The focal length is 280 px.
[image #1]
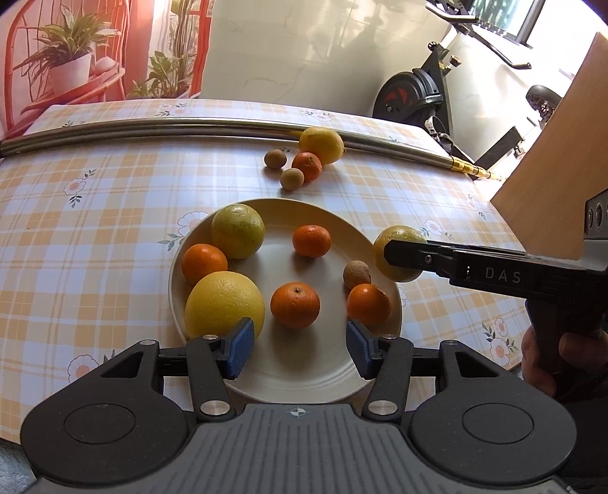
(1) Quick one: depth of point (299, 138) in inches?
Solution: Approx. 15.9 inches.
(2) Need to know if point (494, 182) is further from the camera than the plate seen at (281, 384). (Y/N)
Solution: Y.
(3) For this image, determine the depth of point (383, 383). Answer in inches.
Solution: Approx. 2.7 inches.
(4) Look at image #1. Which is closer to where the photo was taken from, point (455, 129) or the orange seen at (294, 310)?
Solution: The orange seen at (294, 310).
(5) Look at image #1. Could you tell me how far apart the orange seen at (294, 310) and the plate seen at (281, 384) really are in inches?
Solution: Approx. 2.2 inches.
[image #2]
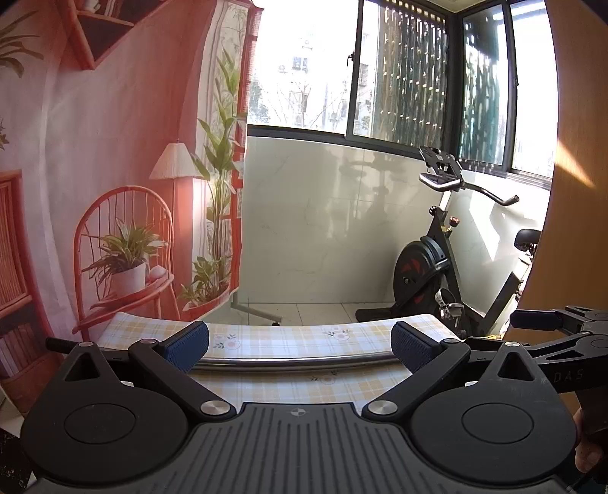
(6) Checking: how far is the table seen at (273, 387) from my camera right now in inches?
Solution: Approx. 19.7 inches.
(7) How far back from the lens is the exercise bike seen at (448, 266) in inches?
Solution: Approx. 48.3 inches.
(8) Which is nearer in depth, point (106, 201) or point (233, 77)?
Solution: Point (106, 201).
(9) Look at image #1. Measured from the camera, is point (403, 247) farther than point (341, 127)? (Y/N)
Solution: N.
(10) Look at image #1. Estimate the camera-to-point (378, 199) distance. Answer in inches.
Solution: Approx. 14.8 inches.
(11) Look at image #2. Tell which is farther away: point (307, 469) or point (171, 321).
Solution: Point (171, 321).
